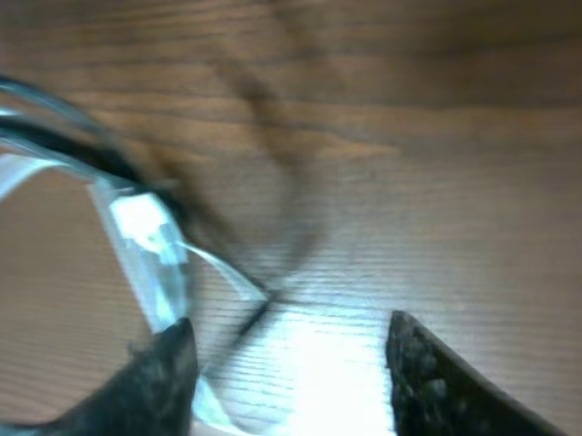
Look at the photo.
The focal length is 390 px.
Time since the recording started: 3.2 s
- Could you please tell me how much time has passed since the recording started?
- It has been 3.2 s since the recording started.
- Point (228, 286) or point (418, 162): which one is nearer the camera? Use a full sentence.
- In the comparison between point (228, 286) and point (418, 162), the closer to the camera is point (418, 162).
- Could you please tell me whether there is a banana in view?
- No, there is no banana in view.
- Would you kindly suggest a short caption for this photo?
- Blurry gripper view over a wooden surface
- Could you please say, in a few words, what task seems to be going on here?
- Handling a thin, strap-like item
